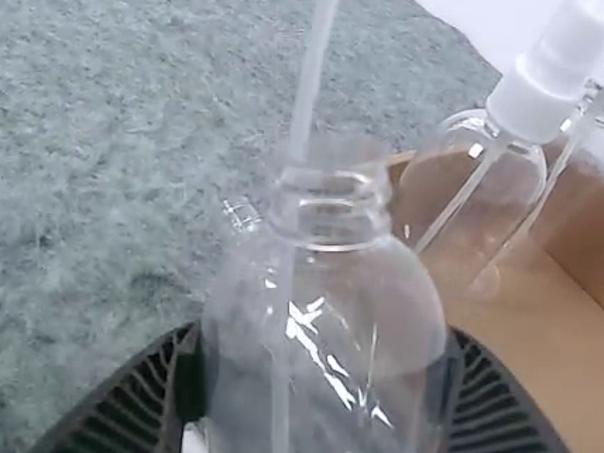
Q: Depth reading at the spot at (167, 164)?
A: 31.7 cm from the camera.
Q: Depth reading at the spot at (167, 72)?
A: 36.8 cm from the camera.
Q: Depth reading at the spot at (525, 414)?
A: 10.1 cm from the camera.
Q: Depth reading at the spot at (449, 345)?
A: 12.2 cm from the camera.
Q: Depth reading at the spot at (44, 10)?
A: 35.6 cm from the camera.
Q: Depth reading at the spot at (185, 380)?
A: 12.3 cm from the camera.
